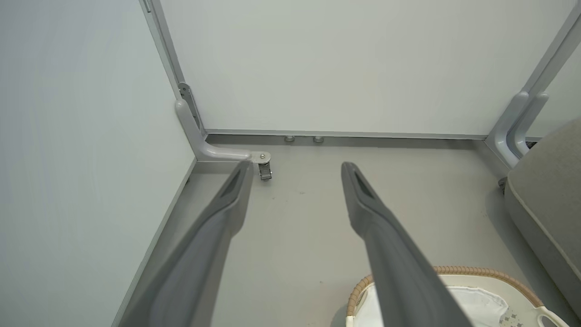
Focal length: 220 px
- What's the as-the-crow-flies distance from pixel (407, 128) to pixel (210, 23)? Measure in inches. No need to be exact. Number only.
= 25
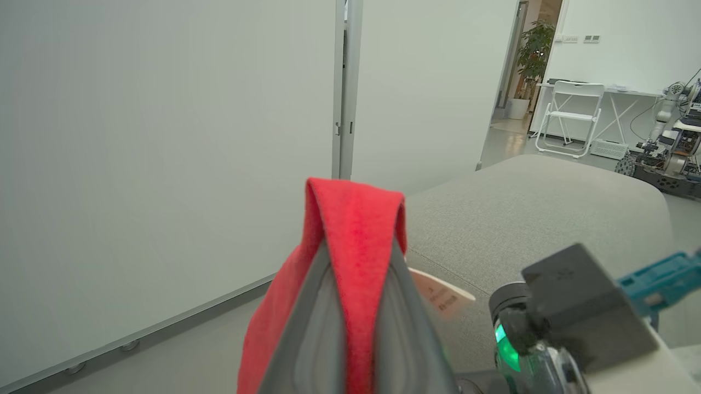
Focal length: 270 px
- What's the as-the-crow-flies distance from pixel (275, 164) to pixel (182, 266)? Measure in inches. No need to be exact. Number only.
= 13
